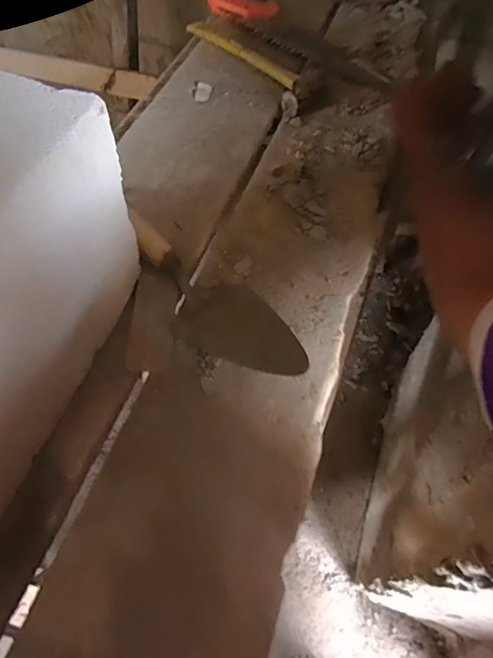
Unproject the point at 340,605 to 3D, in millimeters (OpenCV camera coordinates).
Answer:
(254, 746, 1204)

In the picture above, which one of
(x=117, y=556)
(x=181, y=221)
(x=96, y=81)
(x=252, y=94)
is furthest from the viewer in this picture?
(x=96, y=81)

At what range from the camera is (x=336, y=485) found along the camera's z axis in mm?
1386

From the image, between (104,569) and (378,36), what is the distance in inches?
34.08

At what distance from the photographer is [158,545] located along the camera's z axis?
0.347m

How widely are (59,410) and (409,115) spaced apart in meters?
0.482

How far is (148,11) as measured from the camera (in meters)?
1.500

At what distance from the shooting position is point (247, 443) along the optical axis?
15.50 inches

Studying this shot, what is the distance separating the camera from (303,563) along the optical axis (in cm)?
126.7

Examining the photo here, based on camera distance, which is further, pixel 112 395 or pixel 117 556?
pixel 112 395

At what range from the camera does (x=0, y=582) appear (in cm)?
33.5

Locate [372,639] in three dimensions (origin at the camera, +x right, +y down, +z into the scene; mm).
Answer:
(326, 805, 1157)

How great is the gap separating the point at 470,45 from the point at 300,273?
4.044ft

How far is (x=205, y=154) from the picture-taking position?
0.588 metres

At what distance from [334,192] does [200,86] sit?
0.272 m

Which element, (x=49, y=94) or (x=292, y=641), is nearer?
(x=49, y=94)

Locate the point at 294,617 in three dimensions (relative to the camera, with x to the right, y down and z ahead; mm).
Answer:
(129, 773, 1197)

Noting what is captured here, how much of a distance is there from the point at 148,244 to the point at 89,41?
160.8cm

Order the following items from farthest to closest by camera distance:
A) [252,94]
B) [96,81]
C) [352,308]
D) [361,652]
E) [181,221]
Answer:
[361,652] → [96,81] → [352,308] → [252,94] → [181,221]

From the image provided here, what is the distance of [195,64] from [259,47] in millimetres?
116

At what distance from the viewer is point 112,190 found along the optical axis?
0.363 m

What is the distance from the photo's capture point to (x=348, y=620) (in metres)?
1.183

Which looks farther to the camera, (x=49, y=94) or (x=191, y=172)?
(x=191, y=172)
